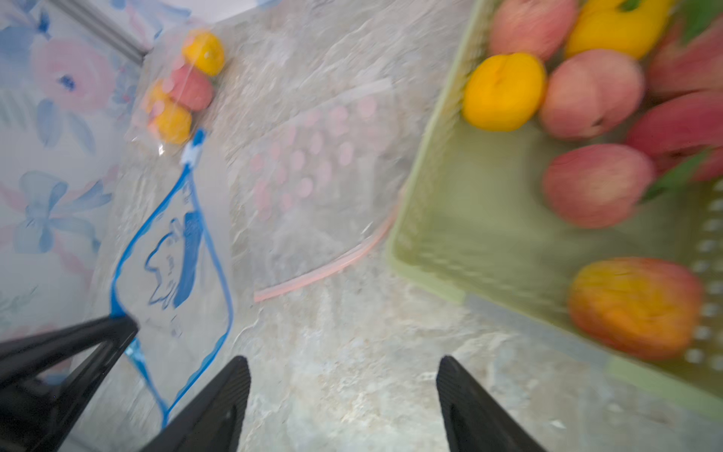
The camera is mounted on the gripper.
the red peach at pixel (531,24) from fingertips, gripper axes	170mm right, 139mm up, 226mm forward
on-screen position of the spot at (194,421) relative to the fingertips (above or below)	below
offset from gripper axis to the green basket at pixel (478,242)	135mm right, 43mm down
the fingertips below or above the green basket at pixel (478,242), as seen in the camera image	below
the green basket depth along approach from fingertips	165mm
